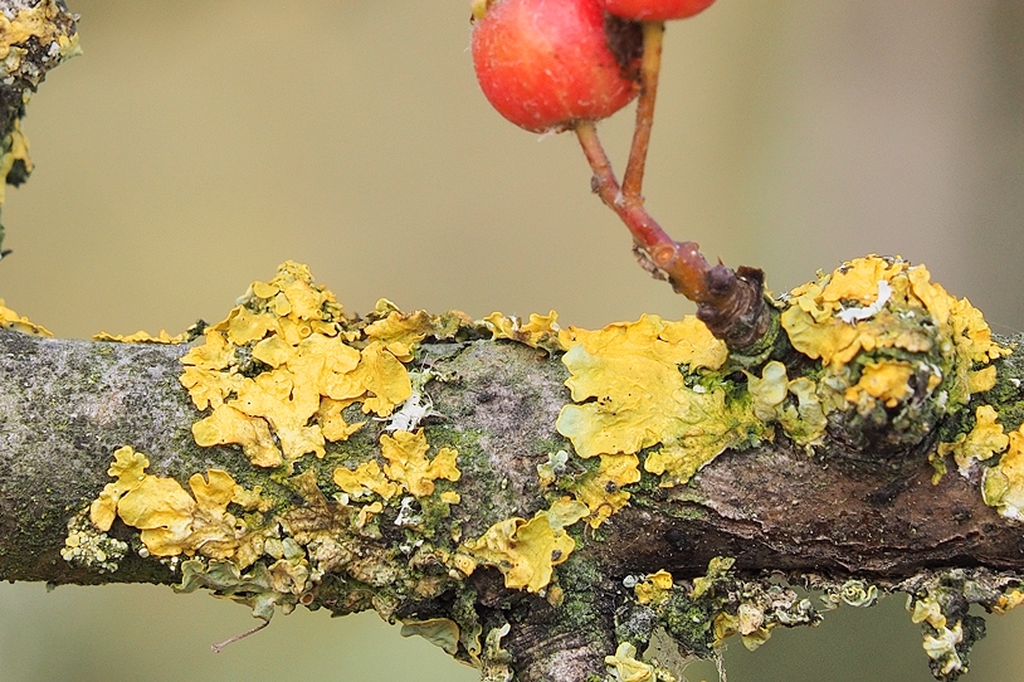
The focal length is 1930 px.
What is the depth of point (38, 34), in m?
0.124
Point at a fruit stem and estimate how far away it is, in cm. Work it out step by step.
Position in the image: (682, 258)
Endpoints: (573, 126), (760, 336)
Span in the image = √((760 - 573)² + (336 - 126)²) = 281 px
Physical span ≈ 1.5 cm
Depth = focal length × physical span / span in the image = 1930 × 1.5 / 281 = 10.3 cm
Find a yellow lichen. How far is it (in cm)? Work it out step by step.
Position in the image: (298, 369)
Endpoints: (193, 395), (434, 329)
Span in the image = √((434 - 193)² + (395 - 329)²) = 250 px
Physical span ≈ 1.5 cm
Depth = focal length × physical span / span in the image = 1930 × 1.5 / 250 = 11.6 cm
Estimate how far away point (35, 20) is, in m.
0.124
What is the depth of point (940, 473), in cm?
11.0
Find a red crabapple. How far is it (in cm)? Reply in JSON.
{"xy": [551, 48], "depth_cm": 9.9}
